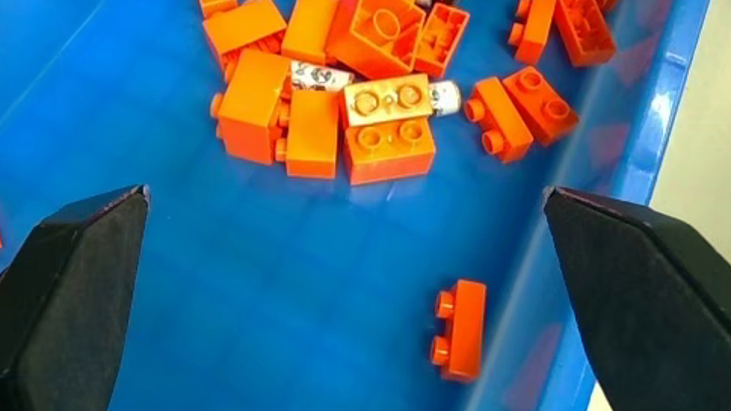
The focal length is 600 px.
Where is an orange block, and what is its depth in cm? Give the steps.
Position in the image: (547, 114)
Opposite edges: (511, 75), (564, 135)
Size in pixels = √((564 − 511)² + (135 − 75)²) = 80 px
Actual size ≈ 3.1 cm
Distance = focal length × actual size / size in pixels = 600 × 3.1 / 80 = 23.2 cm
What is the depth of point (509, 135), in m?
0.216
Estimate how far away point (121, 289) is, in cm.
9.0
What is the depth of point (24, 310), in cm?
6.4
